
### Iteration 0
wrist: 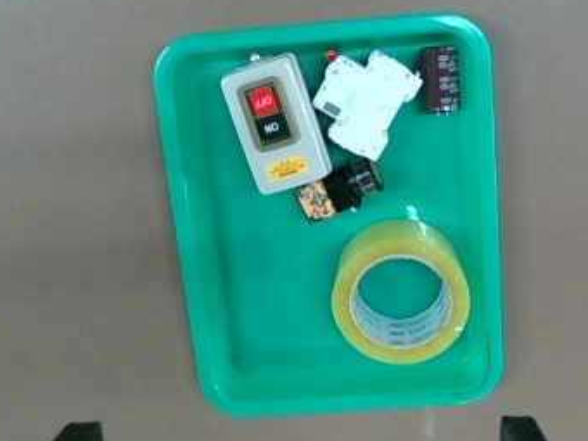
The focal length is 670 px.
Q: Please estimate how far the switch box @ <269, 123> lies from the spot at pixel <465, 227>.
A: Measured point to point, the switch box @ <269, 123> and the spot at pixel <465, 227> are 191 mm apart.

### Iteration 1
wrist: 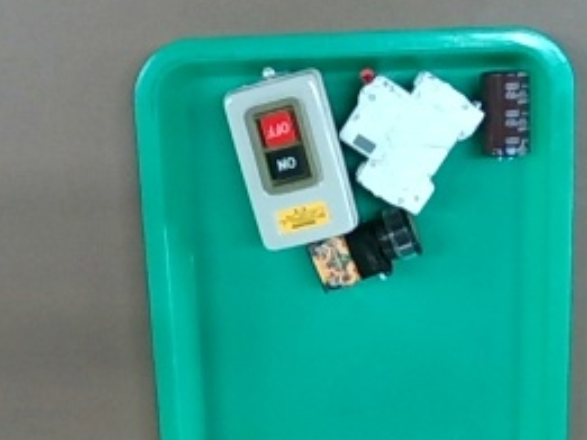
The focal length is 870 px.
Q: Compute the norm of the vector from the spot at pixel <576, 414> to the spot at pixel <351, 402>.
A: Straight-line distance, the spot at pixel <576, 414> to the spot at pixel <351, 402>: 151 mm.
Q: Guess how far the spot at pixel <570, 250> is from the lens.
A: The spot at pixel <570, 250> has a depth from the camera of 529 mm.
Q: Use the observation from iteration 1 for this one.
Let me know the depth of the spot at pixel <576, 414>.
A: In camera coordinates, the spot at pixel <576, 414> has a depth of 579 mm.
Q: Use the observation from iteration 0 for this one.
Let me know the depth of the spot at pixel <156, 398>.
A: The range from the camera to the spot at pixel <156, 398> is 645 mm.
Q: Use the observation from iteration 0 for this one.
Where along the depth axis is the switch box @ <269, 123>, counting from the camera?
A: The range from the camera to the switch box @ <269, 123> is 503 mm.
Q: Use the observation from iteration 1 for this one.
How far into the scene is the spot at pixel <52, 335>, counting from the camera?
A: From the look of it, the spot at pixel <52, 335> is 593 mm from the camera.
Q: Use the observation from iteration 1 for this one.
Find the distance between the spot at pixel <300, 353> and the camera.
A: From the lens, the spot at pixel <300, 353> is about 583 mm away.
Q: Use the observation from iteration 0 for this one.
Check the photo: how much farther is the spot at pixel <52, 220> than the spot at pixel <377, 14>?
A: The range offset of the spot at pixel <52, 220> beyond the spot at pixel <377, 14> is 82 mm.
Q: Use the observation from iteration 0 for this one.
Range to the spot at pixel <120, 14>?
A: The spot at pixel <120, 14> is at a depth of 542 mm.
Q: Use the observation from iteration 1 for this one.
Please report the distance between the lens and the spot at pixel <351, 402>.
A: The distance between the lens and the spot at pixel <351, 402> is 588 mm.
